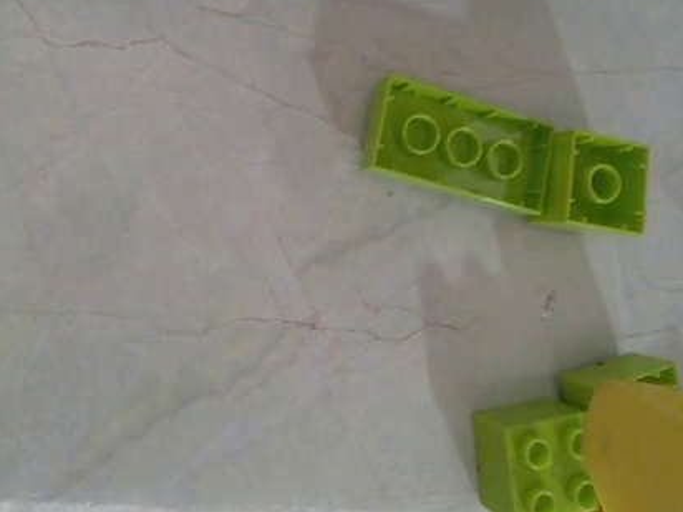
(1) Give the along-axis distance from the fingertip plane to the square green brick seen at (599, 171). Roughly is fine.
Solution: 129 millimetres.
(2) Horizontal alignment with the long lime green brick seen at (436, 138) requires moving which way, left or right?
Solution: Right.
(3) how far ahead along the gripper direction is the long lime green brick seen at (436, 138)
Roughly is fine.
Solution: 127 millimetres.
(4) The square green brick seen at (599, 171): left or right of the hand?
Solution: Right.
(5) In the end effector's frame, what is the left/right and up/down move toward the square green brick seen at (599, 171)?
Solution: 117 millimetres right / 24 millimetres down.
